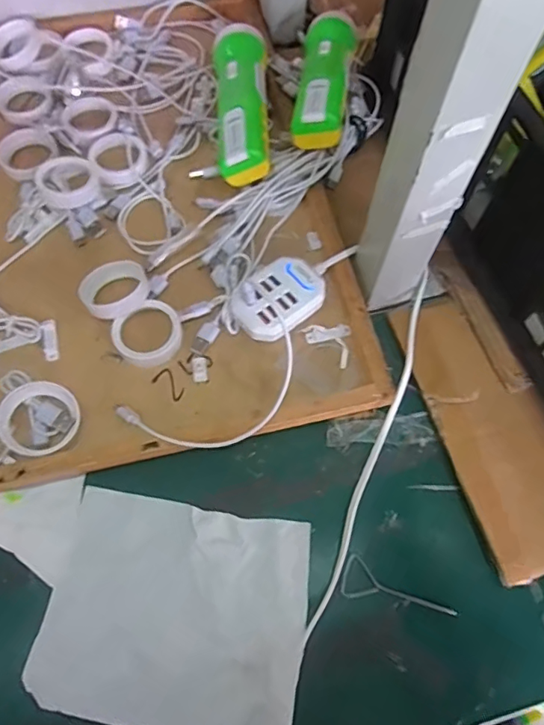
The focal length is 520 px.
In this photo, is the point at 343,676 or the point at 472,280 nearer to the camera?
the point at 343,676

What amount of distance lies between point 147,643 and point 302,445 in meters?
0.17

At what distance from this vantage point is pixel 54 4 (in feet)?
1.75

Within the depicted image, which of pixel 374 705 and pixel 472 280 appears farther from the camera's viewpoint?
pixel 472 280

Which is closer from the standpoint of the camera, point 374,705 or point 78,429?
point 374,705

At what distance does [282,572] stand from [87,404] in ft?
0.61

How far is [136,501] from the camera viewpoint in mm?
365

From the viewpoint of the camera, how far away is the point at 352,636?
340mm

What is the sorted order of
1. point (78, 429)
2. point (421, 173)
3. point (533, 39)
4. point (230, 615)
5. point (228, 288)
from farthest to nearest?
point (228, 288), point (78, 429), point (230, 615), point (421, 173), point (533, 39)

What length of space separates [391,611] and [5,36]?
64.7 cm

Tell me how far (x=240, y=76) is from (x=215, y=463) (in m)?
0.35

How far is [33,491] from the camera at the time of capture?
0.36m

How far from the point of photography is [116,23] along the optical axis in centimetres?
55.8

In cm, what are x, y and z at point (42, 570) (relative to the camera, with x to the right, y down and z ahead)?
(-15.4, 13.9, 34.6)

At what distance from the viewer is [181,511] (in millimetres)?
358

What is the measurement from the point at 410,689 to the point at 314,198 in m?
0.38

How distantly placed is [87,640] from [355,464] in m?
0.21

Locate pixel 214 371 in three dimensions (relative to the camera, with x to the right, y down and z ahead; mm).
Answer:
(-45, 7, 404)

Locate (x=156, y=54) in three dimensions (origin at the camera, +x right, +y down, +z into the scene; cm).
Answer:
(-12.1, -32.1, 54.0)

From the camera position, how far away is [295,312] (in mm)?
401

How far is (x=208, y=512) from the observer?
35.9cm

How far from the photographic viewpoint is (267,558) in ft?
1.16

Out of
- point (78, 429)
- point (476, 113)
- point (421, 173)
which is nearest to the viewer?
point (476, 113)
